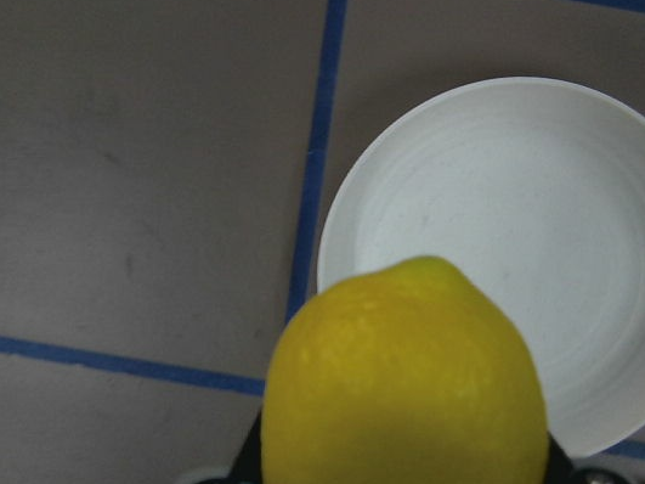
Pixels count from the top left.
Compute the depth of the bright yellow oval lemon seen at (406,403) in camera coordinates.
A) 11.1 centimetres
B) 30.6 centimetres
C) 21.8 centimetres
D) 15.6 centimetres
A) 11.1 centimetres
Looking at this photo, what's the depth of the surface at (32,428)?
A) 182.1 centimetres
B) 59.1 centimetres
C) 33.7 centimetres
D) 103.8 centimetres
C) 33.7 centimetres
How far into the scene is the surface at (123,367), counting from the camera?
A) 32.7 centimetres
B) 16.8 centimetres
A) 32.7 centimetres
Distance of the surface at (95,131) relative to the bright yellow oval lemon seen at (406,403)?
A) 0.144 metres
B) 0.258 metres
B) 0.258 metres
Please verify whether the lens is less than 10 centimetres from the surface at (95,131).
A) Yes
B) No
B) No
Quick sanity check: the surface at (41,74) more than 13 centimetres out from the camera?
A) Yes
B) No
A) Yes
